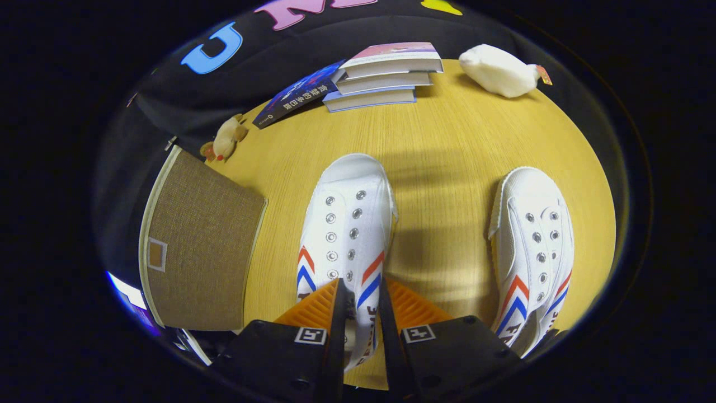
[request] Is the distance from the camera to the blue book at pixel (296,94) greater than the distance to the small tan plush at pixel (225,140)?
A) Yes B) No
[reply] B)
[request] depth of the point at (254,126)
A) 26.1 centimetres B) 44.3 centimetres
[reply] B)
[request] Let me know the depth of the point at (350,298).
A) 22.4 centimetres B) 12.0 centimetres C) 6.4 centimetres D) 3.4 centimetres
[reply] B)
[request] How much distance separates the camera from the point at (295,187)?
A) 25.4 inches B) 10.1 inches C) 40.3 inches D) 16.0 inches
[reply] B)
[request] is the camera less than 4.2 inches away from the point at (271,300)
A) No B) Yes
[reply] A)
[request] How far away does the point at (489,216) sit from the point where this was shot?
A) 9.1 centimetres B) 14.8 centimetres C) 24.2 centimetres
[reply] B)
